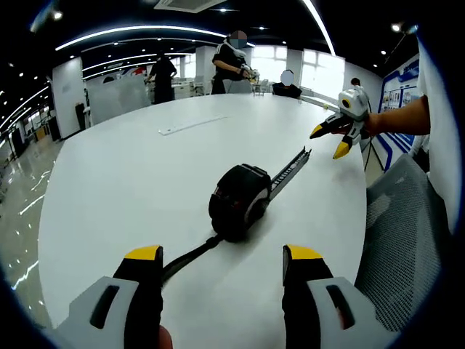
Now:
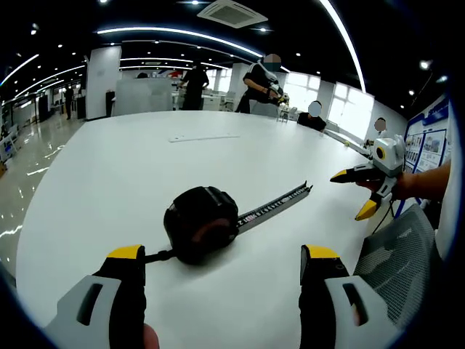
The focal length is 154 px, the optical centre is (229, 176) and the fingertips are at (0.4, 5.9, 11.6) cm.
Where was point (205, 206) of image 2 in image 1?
[250, 181]
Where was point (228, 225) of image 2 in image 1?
[266, 195]
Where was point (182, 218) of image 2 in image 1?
[232, 198]
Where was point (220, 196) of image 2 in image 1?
[257, 170]
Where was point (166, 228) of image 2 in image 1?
[210, 214]
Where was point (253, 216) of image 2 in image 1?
[273, 185]
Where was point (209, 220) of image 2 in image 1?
[256, 193]
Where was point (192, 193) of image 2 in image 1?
[235, 173]
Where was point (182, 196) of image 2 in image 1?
[224, 178]
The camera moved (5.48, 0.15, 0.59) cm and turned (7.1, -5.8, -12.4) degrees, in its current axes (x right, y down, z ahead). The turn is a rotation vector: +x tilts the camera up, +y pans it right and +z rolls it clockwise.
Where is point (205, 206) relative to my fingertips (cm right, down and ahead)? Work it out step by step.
Same point in image 1: (250, 181)
Lens distortion: small
Corrected for the turn = (250, 181) rotated by (-7.1, 5.8, 12.4) degrees = (263, 207)
Shift in x = 263 - 205 = 58 px
Pixels from centre = 263 - 229 = 34 px
Depth = (focal length * move right - pixels from centre * move ahead) / shift = (154 * 5.48 - 34 * 0.59) / 58 = (843.92 - 20.06) / 58 = 823.86 / 58 = 14.2 cm
Right of the camera = (x - centre x) * depth / focal length = (205 - 229) * 14.2 / 154 = -2.2 cm
Down from the camera = (y - centre y) * depth / focal length = (206 - 176) * 14.2 / 154 = 2.8 cm
From the fingertips = (right, down, depth) - fingertips = (-2.2, 2.8, 14.2) - (0.4, 5.9, 11.6) = (-2.6, -3.1, 2.6) cm
Is that point where the fingertips would close? no
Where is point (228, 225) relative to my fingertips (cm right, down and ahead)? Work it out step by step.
Same point in image 1: (266, 195)
Lens distortion: small
Corrected for the turn = (266, 195) rotated by (-7.1, 5.8, 12.4) degrees = (277, 225)
Shift in x = 277 - 228 = 49 px
Pixels from centre = 277 - 229 = 48 px
Depth = (focal length * move right - pixels from centre * move ahead) / shift = (154 * 5.48 - 48 * 0.59) / 49 = (843.92 - 28.32) / 49 = 815.6 / 49 = 16.6 cm
Right of the camera ~ -0.1 cm
Down from the camera ~ 5.5 cm
From the fingertips = (right, down, depth) - fingertips = (-0.1, 5.5, 16.6) - (0.4, 5.9, 11.6) = (-0.5, -0.4, 5.0) cm
Is that point where the fingertips would close? no
